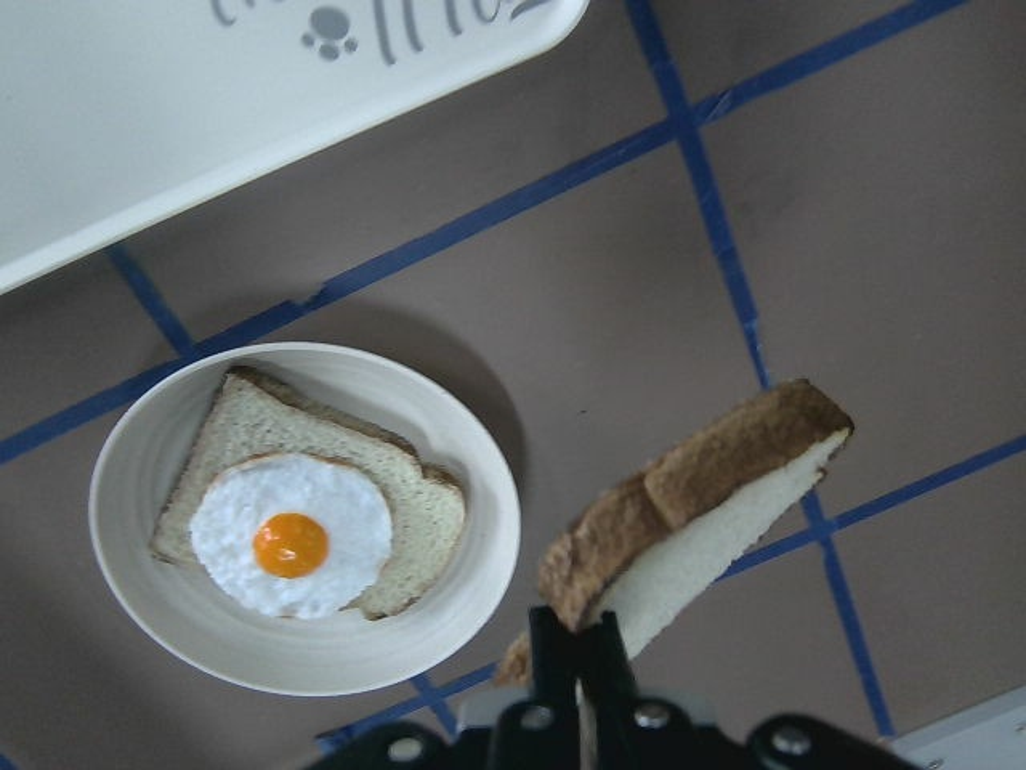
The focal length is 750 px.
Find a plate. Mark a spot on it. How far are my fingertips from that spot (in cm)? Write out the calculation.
Where the fingertips would meet: pixel (571, 653), depth ~ 16.0 cm
Plate: pixel (451, 608), depth ~ 39.5 cm
Ahead = object depth - fingertip depth = 39.5 - 16.0 = 23.5 cm
Right of the fingertips ~ -4.6 cm
Down from the fingertips ~ 6.1 cm
Distance = sqrt(ahead**2 + right**2 + down**2) = sqrt(23.5**2 + (-4.6)**2 + 6.1**2) = 24.7 cm
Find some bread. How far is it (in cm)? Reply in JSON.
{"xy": [706, 514], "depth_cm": 14.6}
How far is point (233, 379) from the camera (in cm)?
32.3
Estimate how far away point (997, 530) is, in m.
0.43
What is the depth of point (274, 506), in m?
0.34
